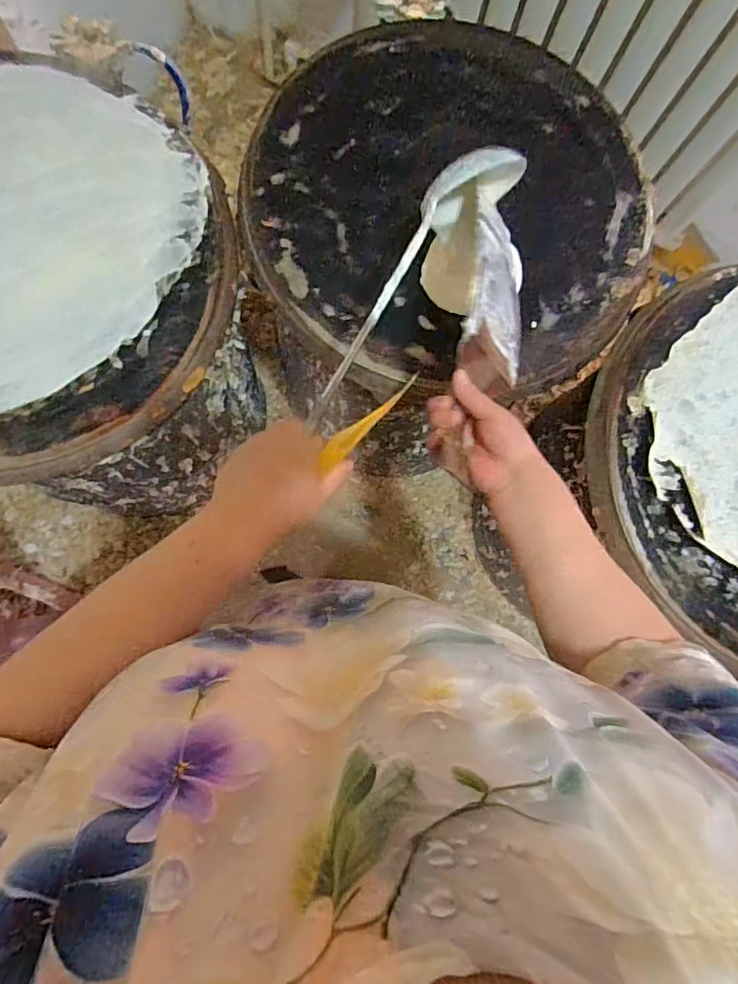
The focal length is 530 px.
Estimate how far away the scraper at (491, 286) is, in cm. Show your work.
Endpoints: (500, 215), (481, 391)
Actual size ≈ 17.9 cm
Size in pixels = √((500 − 481)² + (391 − 215)²) = 177 px
Distance from the camera = focal length × actual size ÷ size in pixels = 530 × 17.9 ÷ 177 = 53.6 cm
